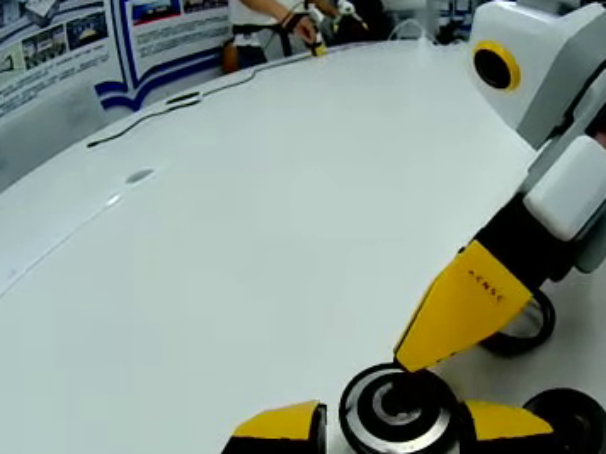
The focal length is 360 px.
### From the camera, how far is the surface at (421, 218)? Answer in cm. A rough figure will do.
26cm

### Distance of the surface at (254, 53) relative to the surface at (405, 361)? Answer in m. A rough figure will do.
1.58m

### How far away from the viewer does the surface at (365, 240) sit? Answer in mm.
246mm

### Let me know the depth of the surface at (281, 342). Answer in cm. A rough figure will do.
19cm

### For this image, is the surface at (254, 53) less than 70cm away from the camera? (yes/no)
No

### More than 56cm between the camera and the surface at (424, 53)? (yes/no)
Yes

